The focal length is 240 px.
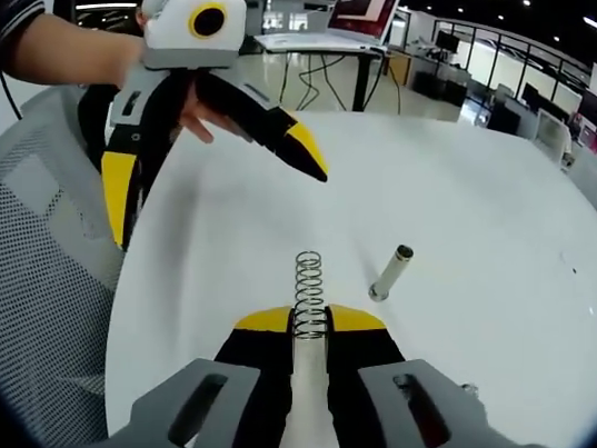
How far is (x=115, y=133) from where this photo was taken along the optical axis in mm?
95

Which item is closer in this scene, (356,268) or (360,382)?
(360,382)

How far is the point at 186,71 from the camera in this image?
0.475 ft

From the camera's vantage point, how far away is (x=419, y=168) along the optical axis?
31.6 centimetres

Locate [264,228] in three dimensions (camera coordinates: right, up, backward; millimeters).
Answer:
(-33, -4, -222)

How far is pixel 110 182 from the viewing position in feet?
0.292

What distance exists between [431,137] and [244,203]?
406 mm

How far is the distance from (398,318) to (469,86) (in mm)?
5826

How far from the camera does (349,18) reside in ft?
1.471

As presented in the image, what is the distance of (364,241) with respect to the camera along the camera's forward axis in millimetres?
216

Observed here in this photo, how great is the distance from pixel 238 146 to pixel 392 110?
10.698 ft

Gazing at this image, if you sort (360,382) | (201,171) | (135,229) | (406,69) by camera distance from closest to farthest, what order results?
(360,382) < (135,229) < (201,171) < (406,69)

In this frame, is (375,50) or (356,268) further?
(375,50)

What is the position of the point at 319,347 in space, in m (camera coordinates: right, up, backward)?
(0.014, -0.087, -0.148)

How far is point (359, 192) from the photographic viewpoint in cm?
26.6

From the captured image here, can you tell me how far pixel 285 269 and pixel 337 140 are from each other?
24.8 cm

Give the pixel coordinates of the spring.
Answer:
[308,274]

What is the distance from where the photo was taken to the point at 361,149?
0.343 m
